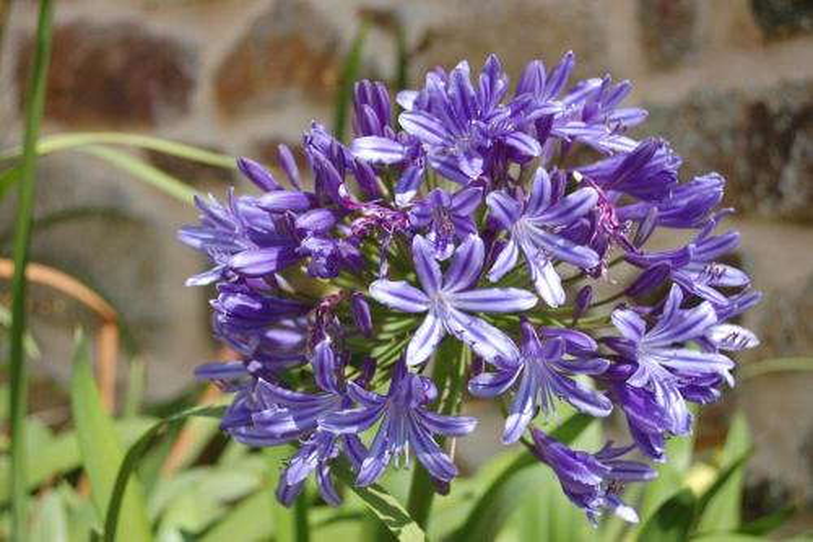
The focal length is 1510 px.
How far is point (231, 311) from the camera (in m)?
0.453
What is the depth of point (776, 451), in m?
0.800
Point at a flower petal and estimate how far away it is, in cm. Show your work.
Position in the image: (493, 300)
Edges: (447, 300), (537, 300)
Span in pixels = 537 − 447 = 90 px
Actual span ≈ 2.5 cm
Distance = focal length × actual span ÷ span in pixels = 1510 × 2.5 ÷ 90 = 41.9 cm
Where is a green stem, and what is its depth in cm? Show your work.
Position in the image: (447, 406)
Edges: (417, 523), (457, 340)
Span in pixels = √((457 − 417)² + (523 − 340)²) = 187 px
Actual span ≈ 5.9 cm
Distance = focal length × actual span ÷ span in pixels = 1510 × 5.9 ÷ 187 = 47.6 cm
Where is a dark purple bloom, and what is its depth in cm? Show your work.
Position in the image: (439, 282)
Edges: (191, 282), (742, 272)
Span in pixels = √((742 − 191)² + (282 − 272)²) = 551 px
Actual span ≈ 16.3 cm
Distance = focal length × actual span ÷ span in pixels = 1510 × 16.3 ÷ 551 = 44.7 cm
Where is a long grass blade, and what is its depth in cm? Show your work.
Position in the image: (509, 485)
Edges: (459, 539), (579, 414)
Span in pixels = √((579 − 459)² + (539 − 414)²) = 173 px
Actual span ≈ 6.5 cm
Distance = focal length × actual span ÷ span in pixels = 1510 × 6.5 ÷ 173 = 56.7 cm
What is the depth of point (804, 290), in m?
0.782
